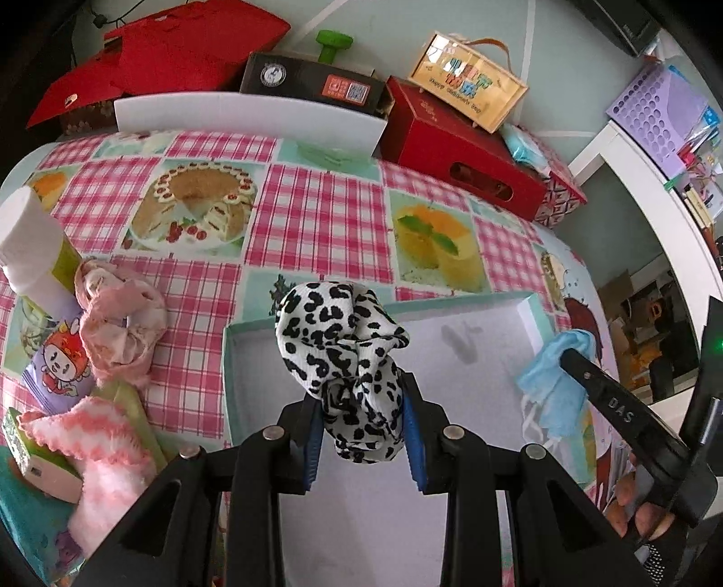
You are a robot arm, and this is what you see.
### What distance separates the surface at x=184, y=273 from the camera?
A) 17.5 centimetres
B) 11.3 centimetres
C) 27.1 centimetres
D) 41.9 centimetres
A

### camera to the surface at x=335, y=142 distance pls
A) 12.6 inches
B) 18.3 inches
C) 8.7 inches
A

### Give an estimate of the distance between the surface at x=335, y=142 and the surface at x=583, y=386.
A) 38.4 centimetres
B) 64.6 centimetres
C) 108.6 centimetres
A

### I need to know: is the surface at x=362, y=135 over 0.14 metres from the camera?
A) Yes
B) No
A

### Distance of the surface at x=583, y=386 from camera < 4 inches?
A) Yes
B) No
B

